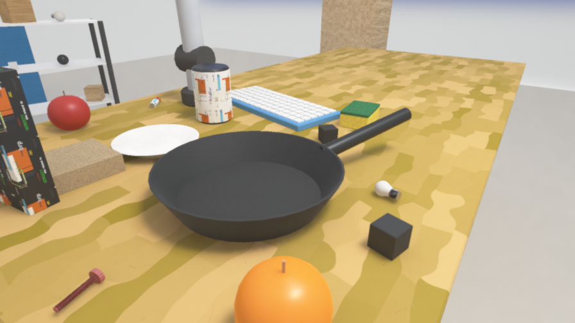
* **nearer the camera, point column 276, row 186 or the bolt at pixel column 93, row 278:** The bolt at pixel column 93, row 278
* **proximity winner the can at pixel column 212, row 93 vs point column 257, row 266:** Point column 257, row 266
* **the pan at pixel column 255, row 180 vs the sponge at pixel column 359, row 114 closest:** The pan
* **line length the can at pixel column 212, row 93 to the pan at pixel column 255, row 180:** 0.26 meters
